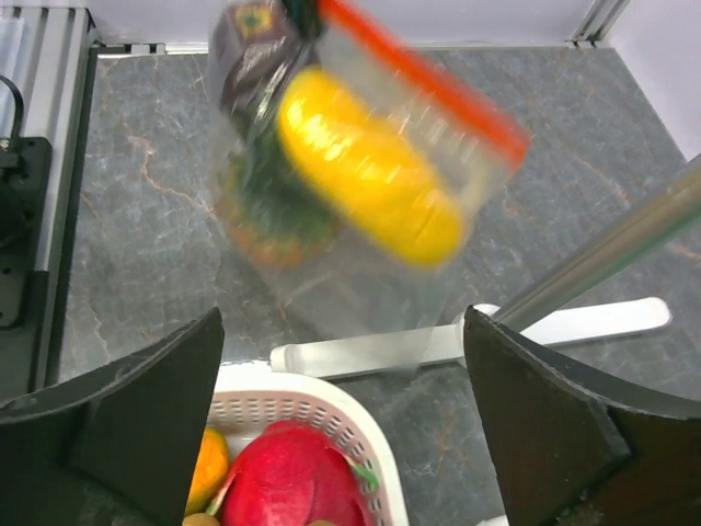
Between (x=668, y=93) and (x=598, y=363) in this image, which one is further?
(x=668, y=93)

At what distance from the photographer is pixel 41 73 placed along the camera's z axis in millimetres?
475

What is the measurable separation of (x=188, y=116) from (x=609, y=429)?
0.498m

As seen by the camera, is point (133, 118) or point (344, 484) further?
point (133, 118)

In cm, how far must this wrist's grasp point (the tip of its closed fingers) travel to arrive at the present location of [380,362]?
21.6

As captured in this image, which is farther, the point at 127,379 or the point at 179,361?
the point at 179,361

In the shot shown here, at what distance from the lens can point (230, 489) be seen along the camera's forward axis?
253 mm

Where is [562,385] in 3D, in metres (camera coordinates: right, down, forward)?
(0.043, 0.024, 0.084)

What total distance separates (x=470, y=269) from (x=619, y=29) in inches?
19.77

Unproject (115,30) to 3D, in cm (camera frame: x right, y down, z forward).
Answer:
(-30.1, -30.2, 54.6)

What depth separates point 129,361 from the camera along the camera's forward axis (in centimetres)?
10.1

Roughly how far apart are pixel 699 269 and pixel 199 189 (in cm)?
54.0

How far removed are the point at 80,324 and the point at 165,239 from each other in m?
0.102

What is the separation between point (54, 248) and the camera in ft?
1.264

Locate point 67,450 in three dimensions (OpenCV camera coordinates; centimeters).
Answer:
(-4.4, 3.0, 6.7)

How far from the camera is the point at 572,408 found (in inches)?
3.10

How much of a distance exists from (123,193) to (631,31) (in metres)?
0.716

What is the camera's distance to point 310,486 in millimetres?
239

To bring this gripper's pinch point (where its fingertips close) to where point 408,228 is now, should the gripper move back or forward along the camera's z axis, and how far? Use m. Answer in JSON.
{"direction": "forward", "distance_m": 0.052}

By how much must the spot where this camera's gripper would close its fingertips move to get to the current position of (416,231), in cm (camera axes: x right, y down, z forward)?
(3.4, -3.6, 5.3)

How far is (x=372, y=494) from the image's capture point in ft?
0.853

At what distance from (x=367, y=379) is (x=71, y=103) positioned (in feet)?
1.410

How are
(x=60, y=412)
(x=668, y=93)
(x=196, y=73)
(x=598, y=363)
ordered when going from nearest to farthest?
1. (x=60, y=412)
2. (x=598, y=363)
3. (x=196, y=73)
4. (x=668, y=93)

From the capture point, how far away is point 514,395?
0.346ft

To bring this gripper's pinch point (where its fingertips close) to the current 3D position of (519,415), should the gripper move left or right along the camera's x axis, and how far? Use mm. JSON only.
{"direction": "right", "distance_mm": 43}

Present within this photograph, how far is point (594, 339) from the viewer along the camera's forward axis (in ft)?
1.319

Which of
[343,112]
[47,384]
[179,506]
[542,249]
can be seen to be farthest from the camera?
[542,249]
